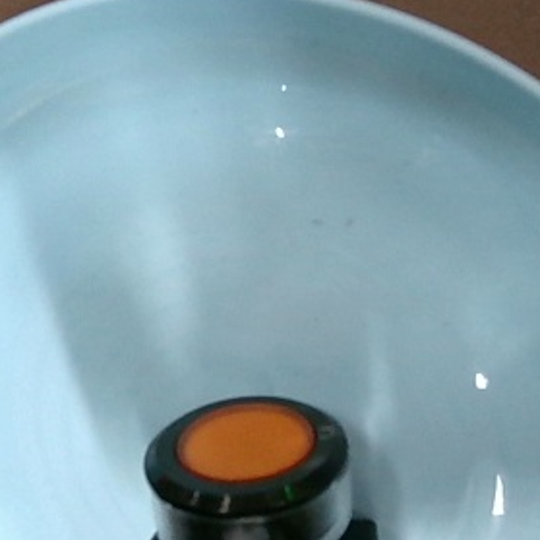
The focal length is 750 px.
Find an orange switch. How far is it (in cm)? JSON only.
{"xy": [248, 490], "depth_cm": 11.7}
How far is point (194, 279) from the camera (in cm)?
13.9
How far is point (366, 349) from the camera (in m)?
0.136
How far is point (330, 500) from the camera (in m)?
0.121
